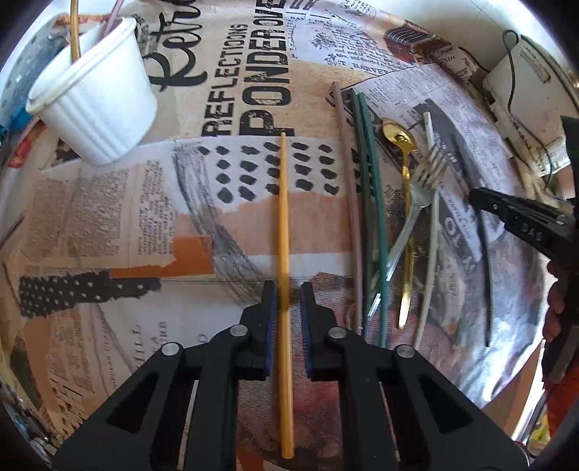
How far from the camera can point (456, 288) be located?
0.147 meters

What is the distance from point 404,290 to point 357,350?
9.1 centimetres

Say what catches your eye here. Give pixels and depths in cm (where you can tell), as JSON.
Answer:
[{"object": "yellow chopstick", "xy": [283, 232], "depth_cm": 13.4}, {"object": "gold spoon", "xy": [398, 140], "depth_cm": 16.3}, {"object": "white ribbed cup", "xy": [98, 98]}, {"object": "newspaper-print tablecloth", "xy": [109, 225], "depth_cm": 11.9}, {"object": "silver fork", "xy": [429, 174], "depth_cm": 15.6}, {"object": "brown chopstick", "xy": [354, 219], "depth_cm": 14.3}]

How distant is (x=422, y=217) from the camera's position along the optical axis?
15.5 centimetres

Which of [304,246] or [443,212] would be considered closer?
[304,246]

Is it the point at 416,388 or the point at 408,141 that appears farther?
the point at 408,141

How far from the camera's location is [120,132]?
0.111 m

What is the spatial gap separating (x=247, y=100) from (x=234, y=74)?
0.044m

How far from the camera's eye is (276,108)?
0.519ft

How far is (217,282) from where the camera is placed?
0.405 ft

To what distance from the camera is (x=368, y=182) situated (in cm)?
14.9

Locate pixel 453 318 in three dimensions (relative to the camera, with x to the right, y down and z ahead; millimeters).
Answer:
(139, 72, 141)

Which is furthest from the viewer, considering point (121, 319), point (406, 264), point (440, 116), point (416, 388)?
point (440, 116)

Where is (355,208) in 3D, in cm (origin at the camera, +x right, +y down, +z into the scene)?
(4.4, -1.7, 14.5)

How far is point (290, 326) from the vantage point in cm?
12.4

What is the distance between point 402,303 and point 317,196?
0.095m

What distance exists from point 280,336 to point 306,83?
20.5 centimetres

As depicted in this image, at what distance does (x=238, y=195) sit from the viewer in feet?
0.450
